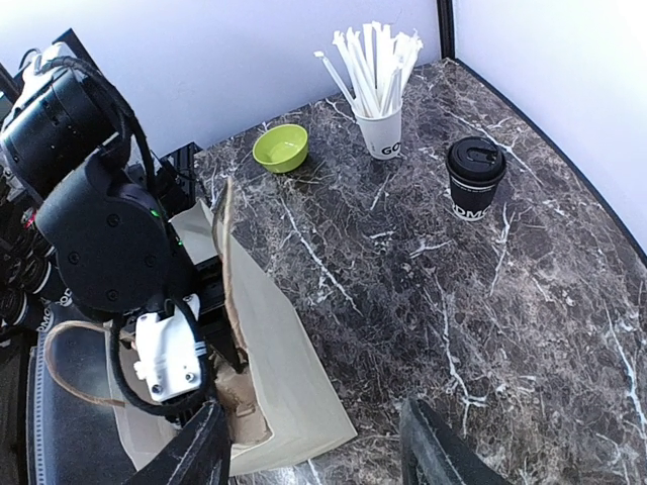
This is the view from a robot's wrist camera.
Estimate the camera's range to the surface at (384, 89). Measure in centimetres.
51.0

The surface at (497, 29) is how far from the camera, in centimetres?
56.7

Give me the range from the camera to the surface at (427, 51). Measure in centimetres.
79.4

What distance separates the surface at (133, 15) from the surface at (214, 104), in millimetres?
298

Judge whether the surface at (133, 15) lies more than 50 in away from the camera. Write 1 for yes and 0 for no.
0

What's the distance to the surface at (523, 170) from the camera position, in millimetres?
533

